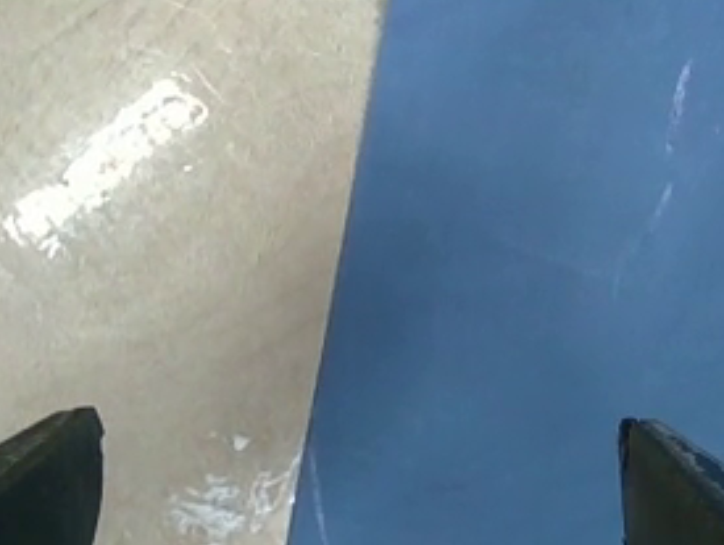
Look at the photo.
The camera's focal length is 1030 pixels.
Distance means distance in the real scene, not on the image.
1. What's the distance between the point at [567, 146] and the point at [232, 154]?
75 mm
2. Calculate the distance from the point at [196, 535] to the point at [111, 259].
68 mm
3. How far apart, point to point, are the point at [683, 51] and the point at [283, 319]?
109 mm
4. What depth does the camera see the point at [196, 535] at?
244 mm
